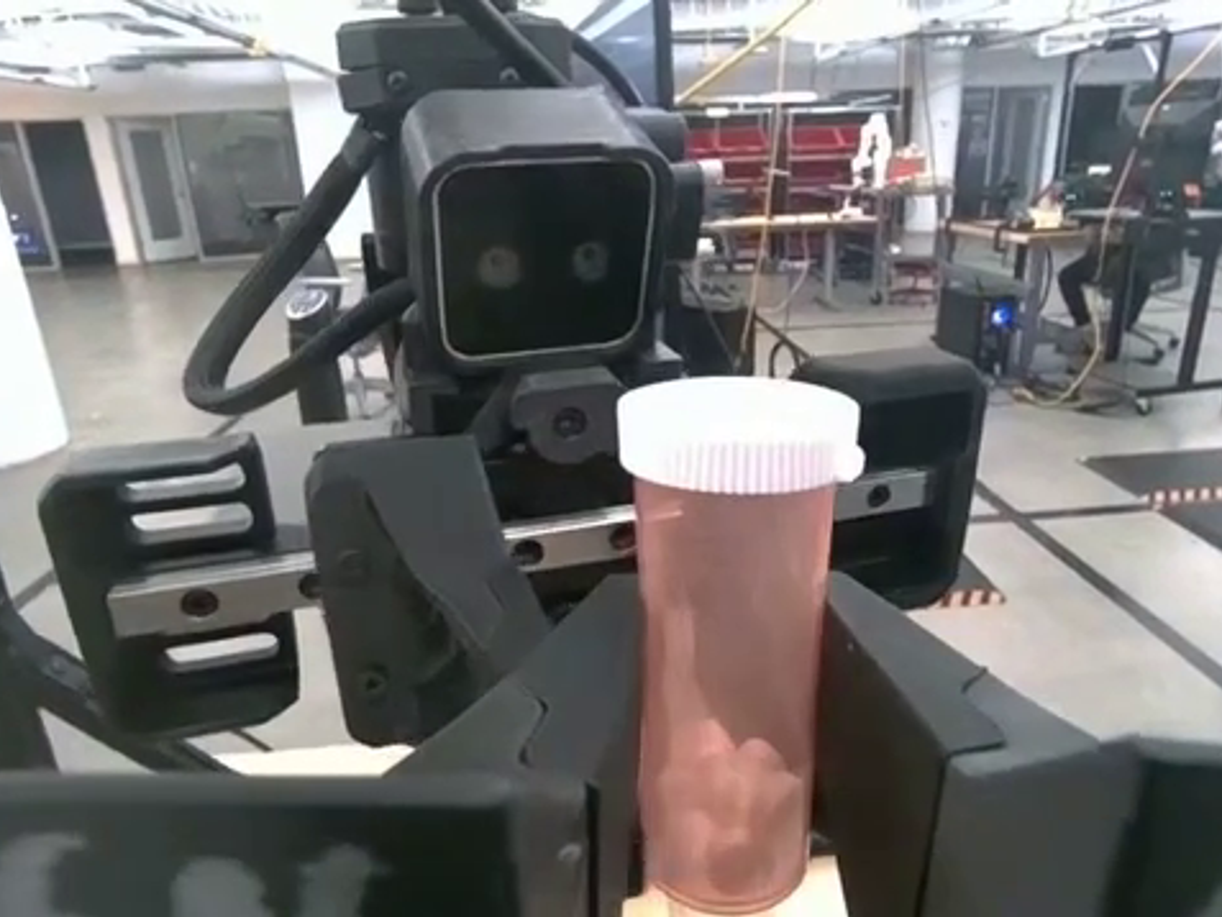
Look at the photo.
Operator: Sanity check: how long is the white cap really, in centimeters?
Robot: At its longest, the white cap measures roughly 2.6 cm.
